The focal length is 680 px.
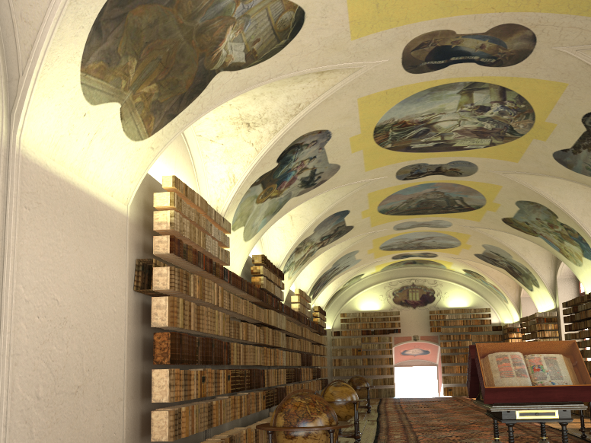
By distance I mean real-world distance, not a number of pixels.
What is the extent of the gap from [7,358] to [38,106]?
271 centimetres

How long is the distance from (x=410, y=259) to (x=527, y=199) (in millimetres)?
15461

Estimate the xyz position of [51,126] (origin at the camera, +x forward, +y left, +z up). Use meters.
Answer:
(7.76, 2.76, 1.07)

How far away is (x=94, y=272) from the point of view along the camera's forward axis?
889 centimetres

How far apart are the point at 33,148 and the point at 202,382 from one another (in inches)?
222

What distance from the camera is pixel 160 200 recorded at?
1069 centimetres

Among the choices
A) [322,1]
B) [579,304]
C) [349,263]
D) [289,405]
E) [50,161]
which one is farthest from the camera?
[349,263]

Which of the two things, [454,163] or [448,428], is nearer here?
[448,428]

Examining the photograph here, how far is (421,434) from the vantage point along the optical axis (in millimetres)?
16560

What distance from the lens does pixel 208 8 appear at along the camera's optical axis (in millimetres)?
8960

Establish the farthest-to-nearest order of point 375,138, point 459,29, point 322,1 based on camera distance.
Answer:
point 375,138 → point 459,29 → point 322,1

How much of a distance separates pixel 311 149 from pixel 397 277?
24.7 m

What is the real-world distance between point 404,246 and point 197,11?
2498 cm

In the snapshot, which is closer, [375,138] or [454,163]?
[375,138]

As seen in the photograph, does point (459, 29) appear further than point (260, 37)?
Yes

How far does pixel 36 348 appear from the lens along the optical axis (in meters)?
7.28

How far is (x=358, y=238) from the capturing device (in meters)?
28.4

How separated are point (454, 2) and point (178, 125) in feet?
15.9

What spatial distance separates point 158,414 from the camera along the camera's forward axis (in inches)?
393

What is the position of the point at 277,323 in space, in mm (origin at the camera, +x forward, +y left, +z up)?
(20088, 535, -3067)

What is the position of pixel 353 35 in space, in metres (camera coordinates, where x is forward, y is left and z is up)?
(11.48, -0.97, 3.12)

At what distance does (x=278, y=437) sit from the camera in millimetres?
8522

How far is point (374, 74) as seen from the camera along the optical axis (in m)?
13.2
